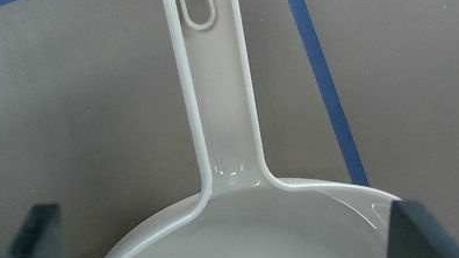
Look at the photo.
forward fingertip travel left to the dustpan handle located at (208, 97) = 6.2 in
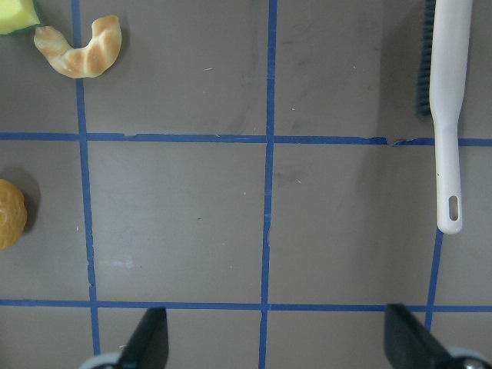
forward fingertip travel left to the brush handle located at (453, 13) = 10.1 in
